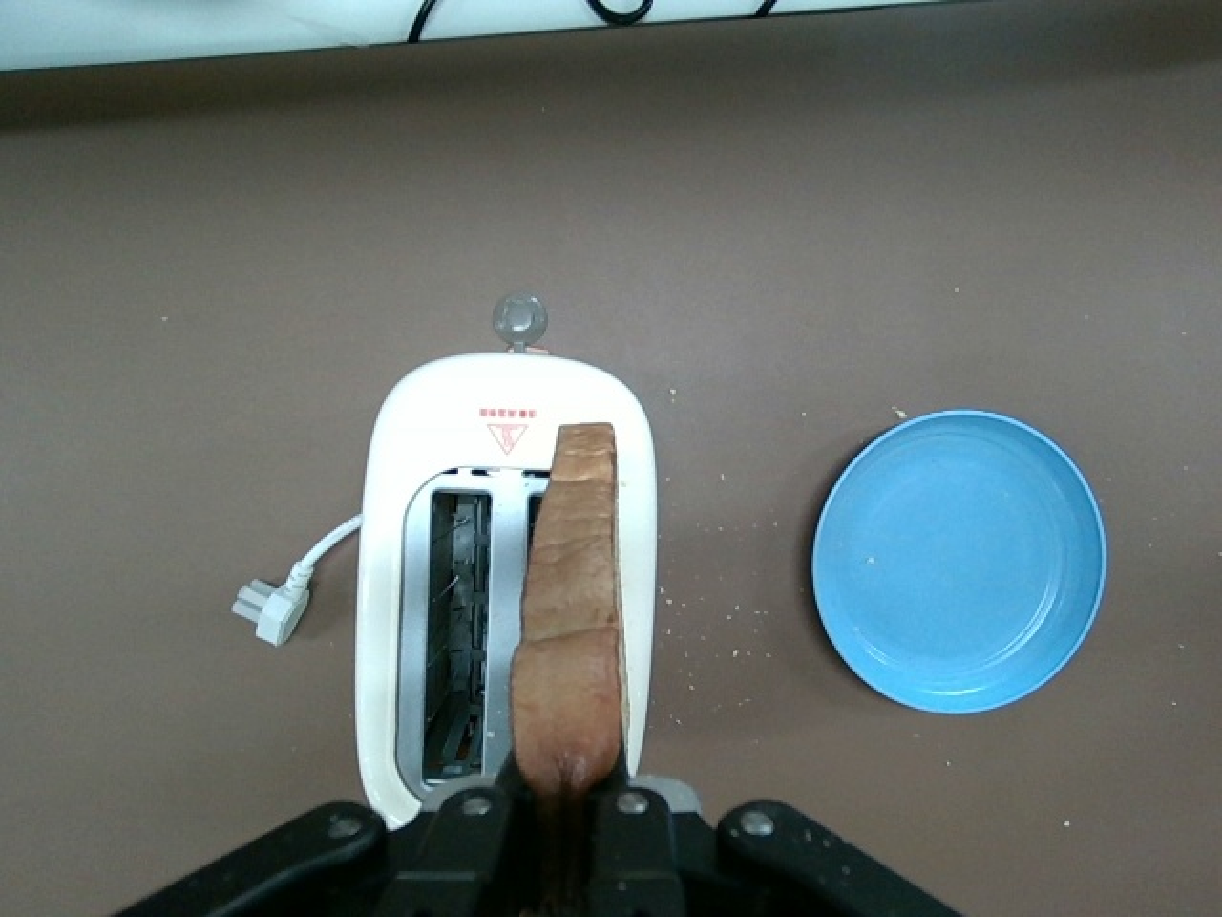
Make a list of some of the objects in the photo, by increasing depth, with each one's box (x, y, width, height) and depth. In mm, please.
- white toaster: [355, 296, 302, 531]; 312 mm
- blue plate: [811, 411, 295, 302]; 496 mm

